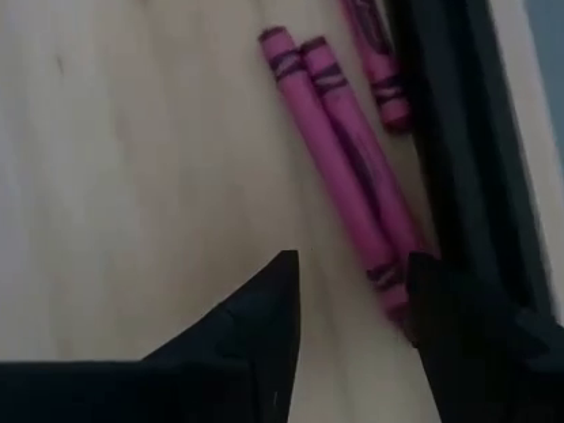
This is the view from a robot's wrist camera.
If the black frame rail at 454,150 were slid straight up to the top edge of the photo, would it still be in the left half?
1) yes 2) no
2

Tapping the black frame rail at 454,150 on its right side as the camera sees it: will that move the black frame rail at 454,150 away from the maroon crayons at 348,146?
1) yes 2) no
2

